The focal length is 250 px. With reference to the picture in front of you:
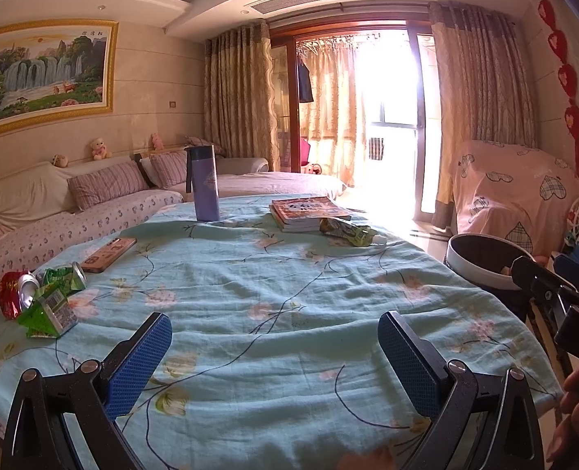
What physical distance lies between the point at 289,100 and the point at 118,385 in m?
2.899

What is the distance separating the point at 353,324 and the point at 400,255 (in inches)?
8.59

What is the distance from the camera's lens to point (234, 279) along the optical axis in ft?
1.183

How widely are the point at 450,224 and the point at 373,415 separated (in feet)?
7.485

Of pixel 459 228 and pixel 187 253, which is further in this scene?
pixel 459 228

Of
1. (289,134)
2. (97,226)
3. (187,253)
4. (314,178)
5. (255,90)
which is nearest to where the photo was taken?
(187,253)

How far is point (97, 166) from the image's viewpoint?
66.54 inches

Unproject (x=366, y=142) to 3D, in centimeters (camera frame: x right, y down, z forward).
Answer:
(116.1, -139.4, 350.3)

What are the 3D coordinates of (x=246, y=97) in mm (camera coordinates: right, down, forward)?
(-462, -1545, 2513)

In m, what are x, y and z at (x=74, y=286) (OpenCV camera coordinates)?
(-0.341, 0.081, 0.289)

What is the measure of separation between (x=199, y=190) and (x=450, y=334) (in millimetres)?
568

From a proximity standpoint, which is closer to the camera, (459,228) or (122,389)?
(122,389)

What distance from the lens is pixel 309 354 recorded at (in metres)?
0.224

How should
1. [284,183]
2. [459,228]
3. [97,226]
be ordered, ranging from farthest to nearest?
[284,183]
[459,228]
[97,226]

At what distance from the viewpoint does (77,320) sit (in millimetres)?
232

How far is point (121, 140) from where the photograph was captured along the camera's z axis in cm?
198.9

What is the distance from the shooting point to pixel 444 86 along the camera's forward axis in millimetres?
1600

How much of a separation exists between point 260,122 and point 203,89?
105.6cm

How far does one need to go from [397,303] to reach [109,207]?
1798 mm

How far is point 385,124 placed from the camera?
3.306m

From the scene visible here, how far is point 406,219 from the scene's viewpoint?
7.772 feet

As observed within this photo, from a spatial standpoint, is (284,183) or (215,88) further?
(215,88)

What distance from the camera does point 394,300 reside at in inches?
11.88
